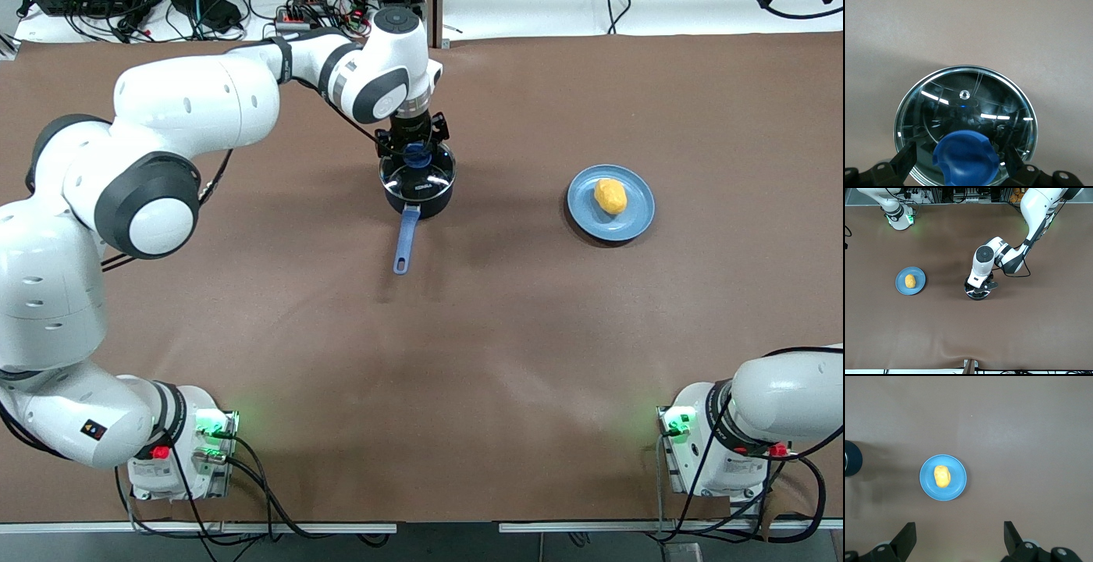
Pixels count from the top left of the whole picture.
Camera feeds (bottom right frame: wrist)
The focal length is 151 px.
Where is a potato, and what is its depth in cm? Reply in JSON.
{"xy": [941, 475], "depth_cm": 59.3}
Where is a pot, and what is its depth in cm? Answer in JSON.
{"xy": [850, 458], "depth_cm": 57.5}
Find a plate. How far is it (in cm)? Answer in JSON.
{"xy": [957, 484], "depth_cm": 64.7}
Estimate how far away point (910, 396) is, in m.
0.614
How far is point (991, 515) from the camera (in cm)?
66.9
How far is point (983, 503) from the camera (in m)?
0.663
